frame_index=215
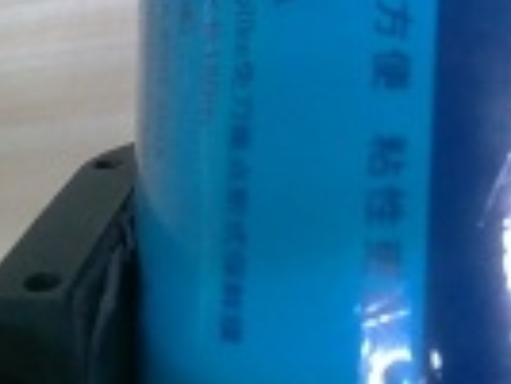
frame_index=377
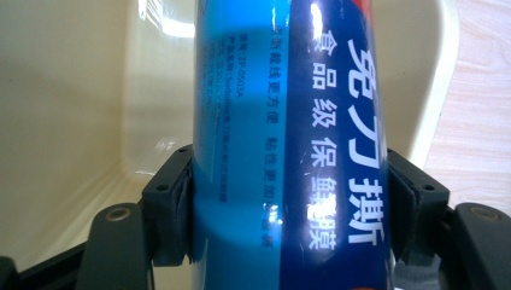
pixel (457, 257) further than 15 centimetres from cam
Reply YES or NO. NO
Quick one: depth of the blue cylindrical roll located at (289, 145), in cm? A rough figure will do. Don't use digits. six centimetres
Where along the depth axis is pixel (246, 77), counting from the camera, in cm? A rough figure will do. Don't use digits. six centimetres
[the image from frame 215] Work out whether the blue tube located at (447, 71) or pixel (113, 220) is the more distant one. pixel (113, 220)
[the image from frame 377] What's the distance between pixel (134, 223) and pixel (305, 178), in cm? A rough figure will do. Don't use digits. four centimetres
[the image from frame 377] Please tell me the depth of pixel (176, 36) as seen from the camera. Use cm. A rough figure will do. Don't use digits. twenty-one centimetres
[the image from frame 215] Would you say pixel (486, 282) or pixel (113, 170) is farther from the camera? pixel (113, 170)
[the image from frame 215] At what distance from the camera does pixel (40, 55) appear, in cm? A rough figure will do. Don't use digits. twenty-two centimetres
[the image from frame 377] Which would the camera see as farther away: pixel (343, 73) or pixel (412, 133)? pixel (412, 133)
